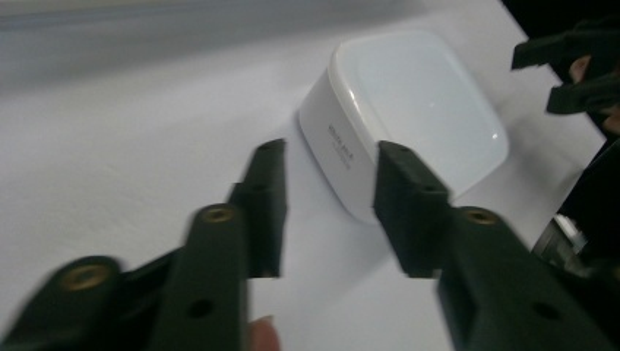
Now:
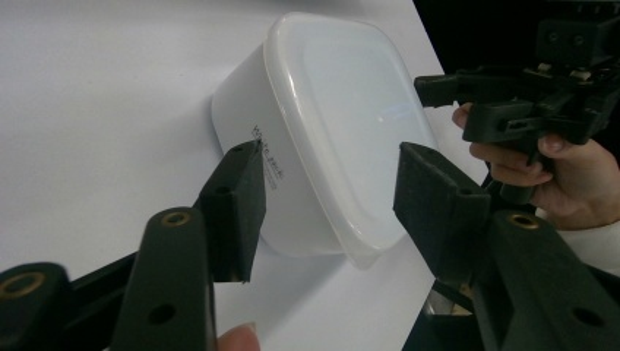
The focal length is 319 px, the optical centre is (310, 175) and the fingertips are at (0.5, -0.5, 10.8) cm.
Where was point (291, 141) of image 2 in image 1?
[355, 132]
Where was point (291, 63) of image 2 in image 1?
[348, 77]
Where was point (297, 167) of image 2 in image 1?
[362, 150]
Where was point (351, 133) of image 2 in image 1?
[402, 121]
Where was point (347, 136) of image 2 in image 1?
[398, 123]
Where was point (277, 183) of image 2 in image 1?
[349, 164]
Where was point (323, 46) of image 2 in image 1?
[374, 58]
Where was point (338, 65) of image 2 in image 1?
[388, 70]
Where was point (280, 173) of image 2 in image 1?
[350, 156]
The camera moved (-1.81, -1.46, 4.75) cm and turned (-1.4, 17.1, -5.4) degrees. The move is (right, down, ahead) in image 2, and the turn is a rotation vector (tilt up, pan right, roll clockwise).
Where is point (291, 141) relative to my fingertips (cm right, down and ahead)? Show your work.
Same point in image 1: (355, 132)
Lens distortion: small
With the camera's turn undone = (355, 132) rotated by (1.4, -17.1, 5.4) degrees = (263, 124)
Disparity in x = 263 − 291 = -28 px
Pixels from centre = 263 − 310 = -47 px
Depth = (focal length × move right − pixels from centre × move ahead) / disparity = (319 × (-1.81) − (-47) × 4.75) / (-28) = (-577.39 − (-223.25)) / (-28) = -354.14 / (-28) = 12.6 cm
Right of the camera = (x − centre x) × depth / focal length = (291 − 310) × 12.6 / 319 = -0.8 cm
Down from the camera = (y − centre y) × depth / focal length = (141 − 175) × 12.6 / 319 = -1.3 cm
From the fingertips = (right, down, depth) − fingertips = (-0.8, -1.3, 12.6) − (0.5, -0.5, 10.8) = (-1.3, -0.8, 1.8) cm
Between the fingers? no
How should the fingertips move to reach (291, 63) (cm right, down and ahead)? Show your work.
Same point in image 1: (348, 77)
Lens distortion: small
With the camera's turn undone = (348, 77) rotated by (1.4, -17.1, 5.4) degrees = (262, 67)
Disparity in x = 262 − 291 = -29 px
Pixels from centre = 262 − 310 = -48 px
Depth = (focal length × move right − pixels from centre × move ahead) / disparity = (319 × (-1.81) − (-48) × 4.75) / (-29) = (-577.39 − (-228)) / (-29) = -349.39 / (-29) = 12.0 cm
Right of the camera = (x − centre x) × depth / focal length = (291 − 310) × 12.0 / 319 = -0.7 cm
Down from the camera = (y − centre y) × depth / focal length = (63 − 175) × 12.0 / 319 = -4.2 cm
From the fingertips = (right, down, depth) − fingertips = (-0.7, -4.2, 12.0) − (0.5, -0.5, 10.8) = (-1.2, -3.7, 1.2) cm
Between the fingers? no
